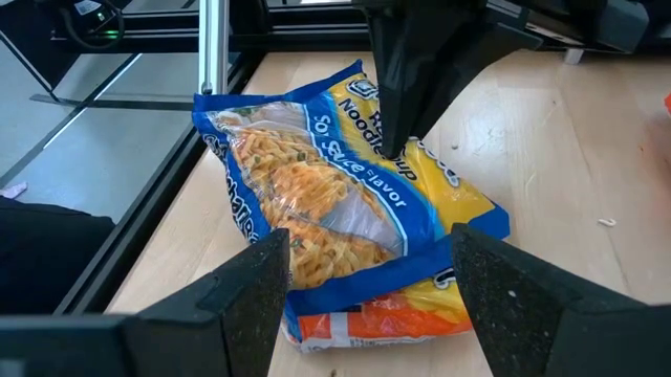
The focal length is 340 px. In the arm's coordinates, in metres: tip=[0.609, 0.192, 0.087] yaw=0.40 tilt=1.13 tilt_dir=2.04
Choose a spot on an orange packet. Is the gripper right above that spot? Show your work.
Orange packet: pixel (356, 325)
Where the gripper would land: (376, 310)
Gap right in the picture ≈ -0.010 m
Gap up in the picture ≈ -0.005 m
Picture right, in the arm's axes = (cos(yaw), sin(yaw)) = (cos(0.40), sin(0.40)) = (0.921, 0.389)
Picture up, in the arm's axes = (-sin(yaw), cos(yaw)) = (-0.389, 0.921)
Move = gap right · picture right + gap up · picture up = -0.010 · (0.921, 0.389) + (-0.005) · (-0.389, 0.921) = (-0.007, -0.008) m
Target = tip + move = (0.609, 0.192) + (-0.007, -0.008) = (0.602, 0.184) m
Length of the move = √((-0.007)² + (-0.008)²) = 0.011 m
Lined up (within 0.02 m)? 0.011 < 0.02, so yes
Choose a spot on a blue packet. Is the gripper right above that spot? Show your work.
Blue packet: pixel (314, 179)
Where the gripper would land: (376, 310)
Gap right in the picture ≈ -0.022 m
Gap up in the picture ≈ 0.042 m
Picture right, in the arm's axes = (cos(yaw), sin(yaw)) = (cos(0.40), sin(0.40)) = (0.921, 0.389)
Picture up, in the arm's axes = (-sin(yaw), cos(yaw)) = (-0.389, 0.921)
Move = gap right · picture right + gap up · picture up = -0.022 · (0.921, 0.389) + 0.042 · (-0.389, 0.921) = (-0.037, 0.030) m
Target = tip + move = (0.609, 0.192) + (-0.037, 0.030) = (0.572, 0.222) m
Length of the move = √((-0.037)² + 0.030²) = 0.048 m
Lined up (within 0.02 m)? 0.048 ≥ 0.02, so no
